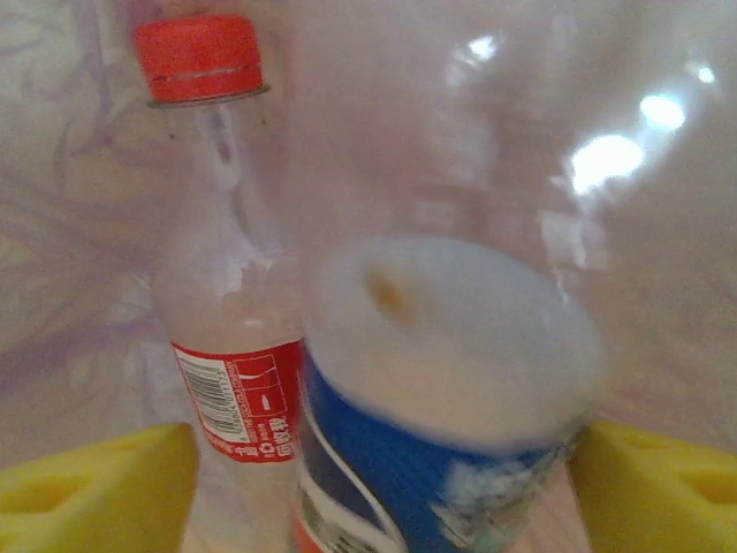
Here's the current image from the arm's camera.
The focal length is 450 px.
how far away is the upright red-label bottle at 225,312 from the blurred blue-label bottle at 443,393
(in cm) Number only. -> 7.1
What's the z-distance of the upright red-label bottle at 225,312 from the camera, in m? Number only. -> 0.126
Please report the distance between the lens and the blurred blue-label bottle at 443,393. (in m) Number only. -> 0.081
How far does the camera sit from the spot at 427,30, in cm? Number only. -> 26.7
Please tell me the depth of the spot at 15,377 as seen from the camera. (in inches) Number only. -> 9.6
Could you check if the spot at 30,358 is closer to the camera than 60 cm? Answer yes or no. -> yes
